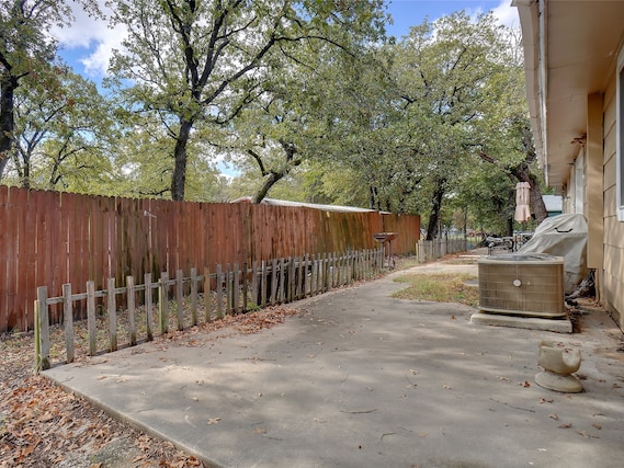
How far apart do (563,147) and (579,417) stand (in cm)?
690

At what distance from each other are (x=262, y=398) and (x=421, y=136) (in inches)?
592

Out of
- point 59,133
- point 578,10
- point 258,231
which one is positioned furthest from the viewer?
point 59,133

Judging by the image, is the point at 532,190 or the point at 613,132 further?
the point at 532,190

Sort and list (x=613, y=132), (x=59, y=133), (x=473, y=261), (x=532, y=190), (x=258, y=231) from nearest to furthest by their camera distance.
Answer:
1. (x=613, y=132)
2. (x=258, y=231)
3. (x=59, y=133)
4. (x=473, y=261)
5. (x=532, y=190)

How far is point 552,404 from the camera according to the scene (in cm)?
268

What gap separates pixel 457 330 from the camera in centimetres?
473

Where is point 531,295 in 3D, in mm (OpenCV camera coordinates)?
(2790, 784, 4855)

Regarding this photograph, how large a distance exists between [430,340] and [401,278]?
5388 millimetres

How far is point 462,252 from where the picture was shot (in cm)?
2165

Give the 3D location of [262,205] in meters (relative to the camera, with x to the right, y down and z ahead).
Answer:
(-1.11, -0.63, 8.20)

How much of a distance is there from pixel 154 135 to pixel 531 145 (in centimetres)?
1580

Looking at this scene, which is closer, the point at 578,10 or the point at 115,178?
the point at 578,10

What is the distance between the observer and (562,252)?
238 inches

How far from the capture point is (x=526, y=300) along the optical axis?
4.88 meters

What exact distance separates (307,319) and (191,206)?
3.18m

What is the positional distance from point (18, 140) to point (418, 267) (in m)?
14.6

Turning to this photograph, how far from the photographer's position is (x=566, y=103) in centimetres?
528

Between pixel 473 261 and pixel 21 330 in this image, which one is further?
pixel 473 261

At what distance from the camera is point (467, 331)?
4.68 m

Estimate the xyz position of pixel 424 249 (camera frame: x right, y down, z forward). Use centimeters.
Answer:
(471, 65, 1574)

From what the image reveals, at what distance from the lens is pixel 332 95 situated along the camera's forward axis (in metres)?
11.1

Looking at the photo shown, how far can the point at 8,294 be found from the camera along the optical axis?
465 cm
